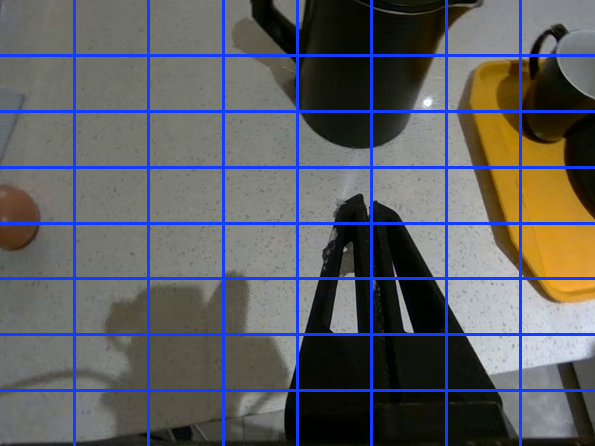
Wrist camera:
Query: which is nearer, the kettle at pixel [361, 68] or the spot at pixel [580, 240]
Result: The kettle at pixel [361, 68] is nearer.
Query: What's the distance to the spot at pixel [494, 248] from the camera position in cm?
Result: 41.6 cm.
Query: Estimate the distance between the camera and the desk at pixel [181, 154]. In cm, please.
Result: Estimated at 43.7 cm.
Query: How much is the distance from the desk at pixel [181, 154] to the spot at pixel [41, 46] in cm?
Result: 20.9 cm
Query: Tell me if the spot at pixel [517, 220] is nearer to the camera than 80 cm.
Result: yes
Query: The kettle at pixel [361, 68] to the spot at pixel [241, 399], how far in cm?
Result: roughly 30.5 cm
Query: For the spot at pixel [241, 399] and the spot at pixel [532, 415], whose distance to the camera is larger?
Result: The spot at pixel [532, 415] is further.
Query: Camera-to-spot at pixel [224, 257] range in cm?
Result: Maybe 40.1 cm.
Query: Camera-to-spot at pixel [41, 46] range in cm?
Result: Roughly 47.3 cm.
